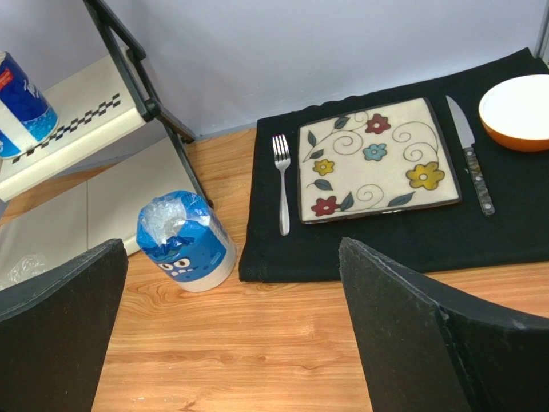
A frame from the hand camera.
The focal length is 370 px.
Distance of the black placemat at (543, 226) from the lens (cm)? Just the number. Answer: 41.5
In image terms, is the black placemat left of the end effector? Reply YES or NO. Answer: NO
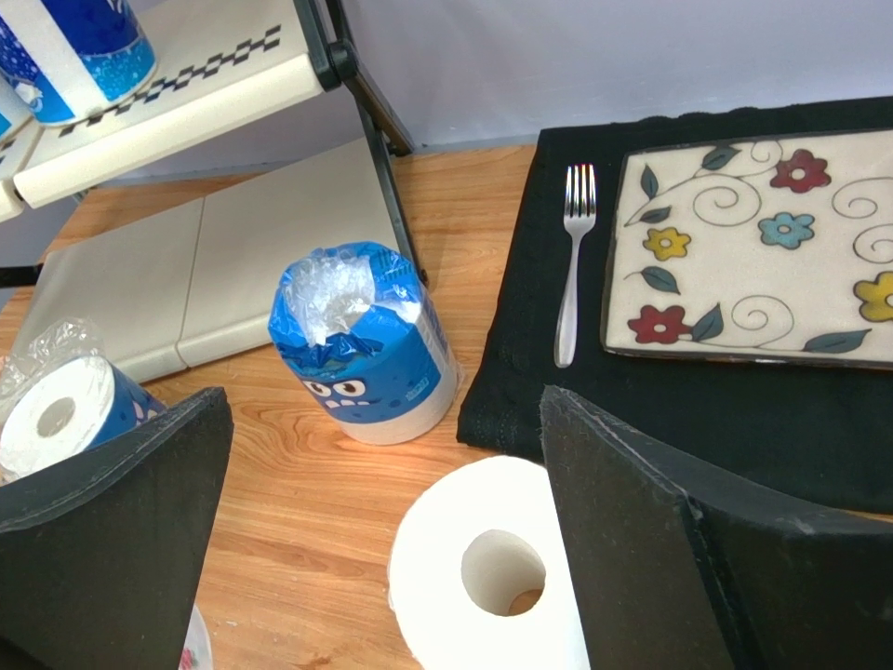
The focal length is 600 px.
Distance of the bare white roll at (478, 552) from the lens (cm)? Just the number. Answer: 28.8
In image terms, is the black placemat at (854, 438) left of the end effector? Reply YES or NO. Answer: NO
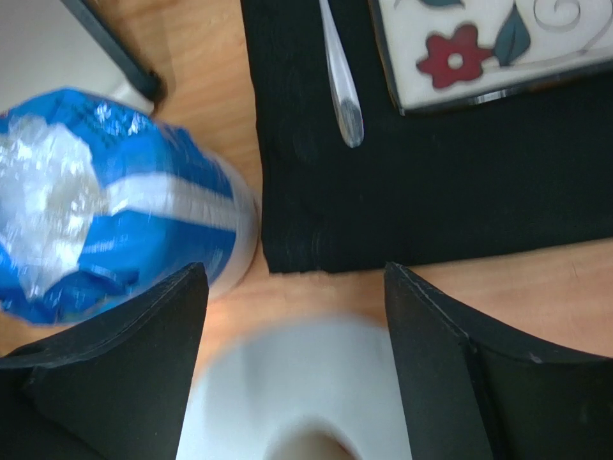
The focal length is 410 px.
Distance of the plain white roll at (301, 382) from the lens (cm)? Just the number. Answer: 25.5
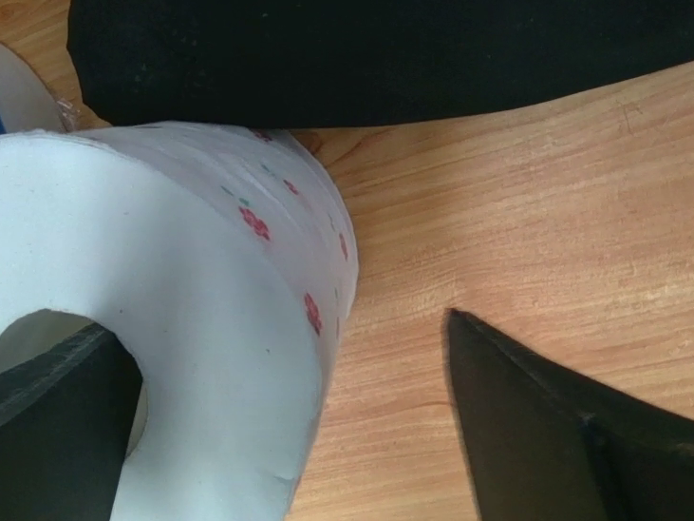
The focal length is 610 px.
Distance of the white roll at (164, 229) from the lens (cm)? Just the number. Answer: 11.6
